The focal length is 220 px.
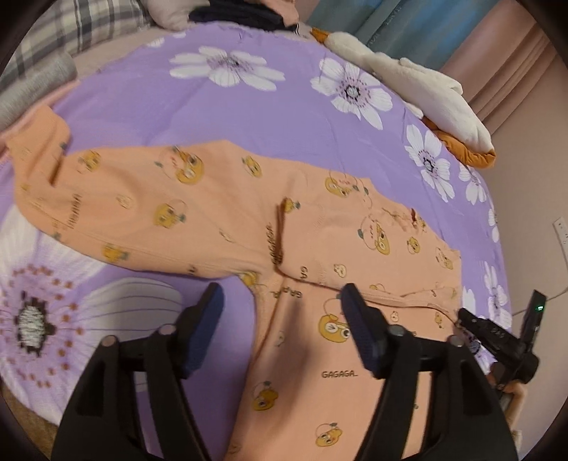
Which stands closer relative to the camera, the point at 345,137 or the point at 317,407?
the point at 317,407

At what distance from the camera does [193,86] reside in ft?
0.817

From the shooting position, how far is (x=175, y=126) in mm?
200

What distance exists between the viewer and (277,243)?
178 millimetres

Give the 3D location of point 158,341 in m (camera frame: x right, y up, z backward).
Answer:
(-0.046, -0.040, -0.062)

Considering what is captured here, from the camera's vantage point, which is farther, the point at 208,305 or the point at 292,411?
the point at 292,411

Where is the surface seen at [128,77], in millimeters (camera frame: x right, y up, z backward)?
(-242, 240, -205)

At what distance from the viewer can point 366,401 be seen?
0.134m

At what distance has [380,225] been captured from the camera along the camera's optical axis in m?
0.251

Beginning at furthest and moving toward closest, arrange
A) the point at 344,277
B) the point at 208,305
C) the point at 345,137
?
the point at 345,137 > the point at 344,277 > the point at 208,305

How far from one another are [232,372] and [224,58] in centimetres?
51.7

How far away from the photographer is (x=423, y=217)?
0.334m

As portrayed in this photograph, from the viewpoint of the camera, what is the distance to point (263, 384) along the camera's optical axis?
0.119 meters

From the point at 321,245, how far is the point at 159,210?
137mm

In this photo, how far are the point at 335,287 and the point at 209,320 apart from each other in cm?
12.1

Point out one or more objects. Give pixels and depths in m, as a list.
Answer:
- purple flowered bedsheet [249,117]: 0.260 m
- peach baby garment [220,213]: 0.166 m

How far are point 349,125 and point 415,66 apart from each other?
0.461 m

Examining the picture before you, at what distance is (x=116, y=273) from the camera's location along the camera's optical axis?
0.375 feet
